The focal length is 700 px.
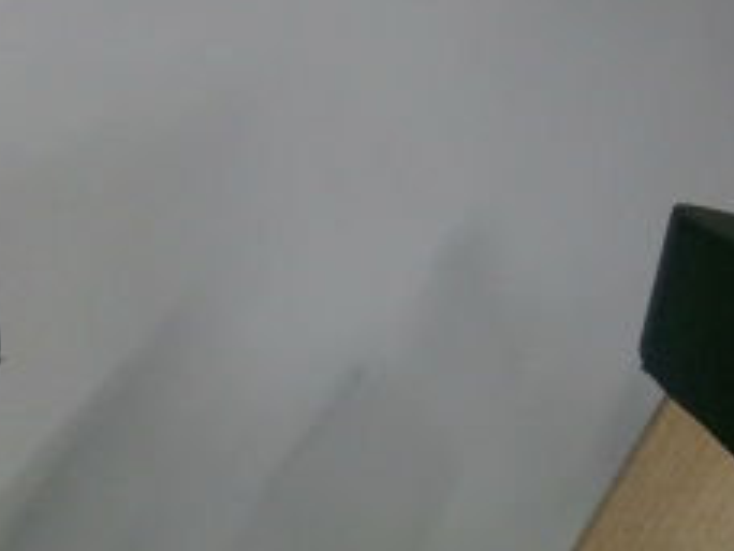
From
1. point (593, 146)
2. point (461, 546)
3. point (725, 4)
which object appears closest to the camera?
point (461, 546)

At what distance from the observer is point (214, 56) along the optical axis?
0.162 m

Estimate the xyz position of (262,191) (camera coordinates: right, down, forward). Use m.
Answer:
(-0.022, -0.018, 0.147)

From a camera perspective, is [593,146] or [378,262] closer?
[378,262]

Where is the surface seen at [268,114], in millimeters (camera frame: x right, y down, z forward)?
(-23, -37, 156)

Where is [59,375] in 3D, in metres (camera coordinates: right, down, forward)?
(-0.056, 0.018, 0.122)

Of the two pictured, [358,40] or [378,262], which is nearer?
[378,262]

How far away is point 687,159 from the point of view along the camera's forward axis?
0.549 feet

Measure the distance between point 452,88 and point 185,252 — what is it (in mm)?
75

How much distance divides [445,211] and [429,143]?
1.8 centimetres

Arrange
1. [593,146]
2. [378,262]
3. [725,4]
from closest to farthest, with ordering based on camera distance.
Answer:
[378,262], [593,146], [725,4]

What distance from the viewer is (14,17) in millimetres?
159

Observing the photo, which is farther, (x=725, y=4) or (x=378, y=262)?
(x=725, y=4)

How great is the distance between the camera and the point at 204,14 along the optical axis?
168 millimetres

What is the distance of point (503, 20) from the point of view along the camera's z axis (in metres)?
0.180

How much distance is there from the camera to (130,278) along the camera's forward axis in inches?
5.24

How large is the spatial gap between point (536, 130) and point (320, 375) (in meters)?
0.078

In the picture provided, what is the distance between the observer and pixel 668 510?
0.131 metres

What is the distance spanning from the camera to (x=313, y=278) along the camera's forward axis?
139mm

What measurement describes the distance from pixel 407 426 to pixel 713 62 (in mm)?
125

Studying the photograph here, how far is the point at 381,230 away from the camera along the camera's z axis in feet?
0.482

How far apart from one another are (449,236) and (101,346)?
0.240 feet

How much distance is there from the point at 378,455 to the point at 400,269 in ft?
0.124
